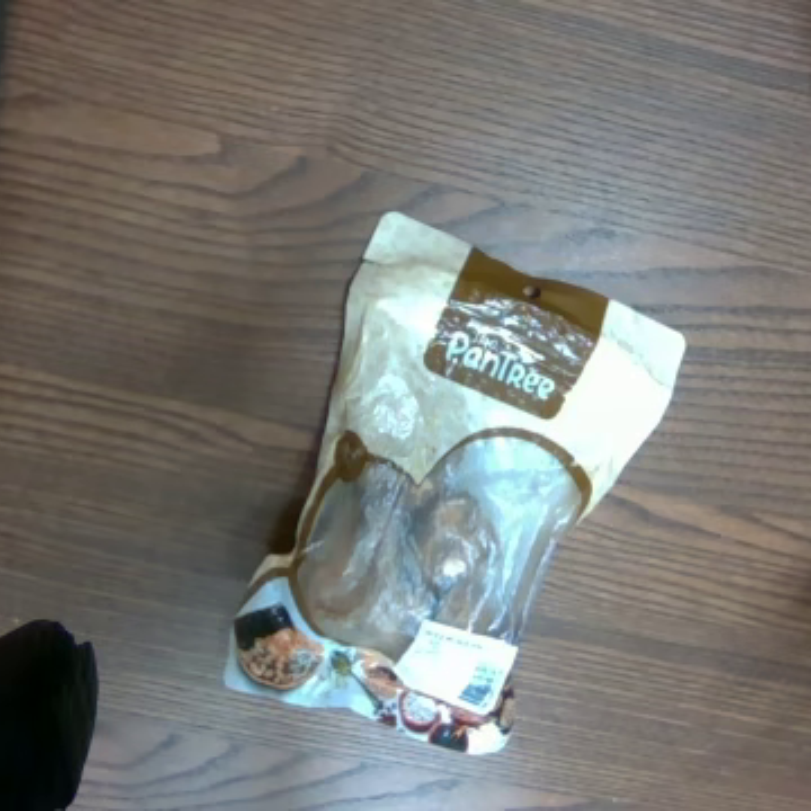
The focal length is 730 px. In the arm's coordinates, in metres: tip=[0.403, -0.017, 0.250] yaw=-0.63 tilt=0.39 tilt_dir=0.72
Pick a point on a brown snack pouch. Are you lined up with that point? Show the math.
Brown snack pouch: pixel (505, 372)
Spot straight below the gripper: (386, 442)
Gap right in the picture ≈ 0.055 m
Gap up in the picture ≈ 0.030 m
Picture right, in the arm's axes = (cos(yaw), sin(yaw)) = (cos(-0.63), sin(-0.63)) = (0.808, -0.589)
Picture up, in the arm's axes = (-sin(yaw), cos(yaw)) = (0.589, 0.808)
Move = gap right · picture right + gap up · picture up = 0.055 · (0.808, -0.589) + 0.030 · (0.589, 0.808) = (0.062, -0.008) m
Goal = tip + move = (0.403, -0.017) + (0.062, -0.008) = (0.465, -0.025) m
Distance to move = √(0.062² + (-0.008)²) = 0.063 m
Lined up (within 0.02 m)? 0.063 ≥ 0.02, so no
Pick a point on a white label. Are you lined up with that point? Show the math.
White label: pixel (456, 665)
Spot straight below the gripper: (386, 442)
Gap right in the picture ≈ 0.031 m
Gap up in the picture ≈ -0.101 m
Picture right, in the arm's axes = (cos(yaw), sin(yaw)) = (cos(-0.63), sin(-0.63)) = (0.808, -0.589)
Picture up, in the arm's axes = (-sin(yaw), cos(yaw)) = (0.589, 0.808)
Move = gap right · picture right + gap up · picture up = 0.031 · (0.808, -0.589) + (-0.101) · (0.589, 0.808) = (-0.034, -0.100) m
Goal = tip + move = (0.403, -0.017) + (-0.034, -0.100) = (0.369, -0.117) m
Distance to move = √((-0.034)² + (-0.100)²) = 0.106 m
Lined up (within 0.02 m)? 0.106 ≥ 0.02, so no
